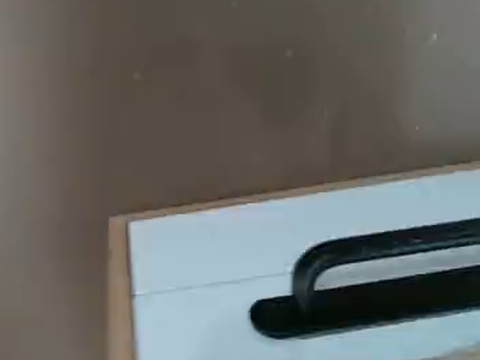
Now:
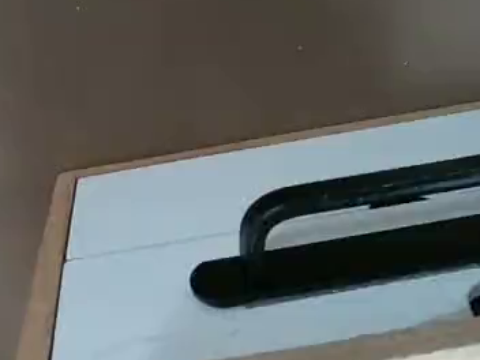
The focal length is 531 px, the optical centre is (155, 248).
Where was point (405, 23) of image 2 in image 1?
[415, 90]
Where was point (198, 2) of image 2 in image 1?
[235, 68]
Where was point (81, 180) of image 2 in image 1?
[133, 223]
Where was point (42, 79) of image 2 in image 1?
[95, 131]
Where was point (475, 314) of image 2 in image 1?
out of view
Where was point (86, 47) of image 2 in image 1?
[136, 104]
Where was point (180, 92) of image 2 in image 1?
[216, 144]
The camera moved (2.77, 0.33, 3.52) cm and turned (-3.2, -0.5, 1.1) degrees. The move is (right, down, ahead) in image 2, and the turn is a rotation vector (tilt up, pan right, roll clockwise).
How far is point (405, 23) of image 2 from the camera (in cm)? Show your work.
Same point in image 1: (415, 90)
Lens distortion: small
Without the rotation = (415, 90) rotated by (3.2, 0.5, -1.1) degrees = (422, 51)
Parallax in y = 51 - 23 = 28 px
Pixels from centre = 51 - 248 = -197 px
Depth = (focal length × move down - pixels from centre × move ahead) / parallax = (531 × 0.33 - (-197) × 3.52) / 28 = (175.23 - (-693.44)) / 28 = 868.67 / 28 = 31.0 cm
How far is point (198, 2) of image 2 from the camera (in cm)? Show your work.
Same point in image 1: (235, 68)
Lens distortion: small
Without the rotation = (235, 68) rotated by (3.2, 0.5, -1.1) degrees = (238, 32)
Parallax in x = 238 - 198 = 40 px
Pixels from centre = 238 - 155 = 83 px
Depth = (focal length × move right - pixels from centre × move ahead) / parallax = (531 × 2.77 - 83 × 3.52) / 40 = (1470.87 - 292.16) / 40 = 1178.71 / 40 = 29.5 cm
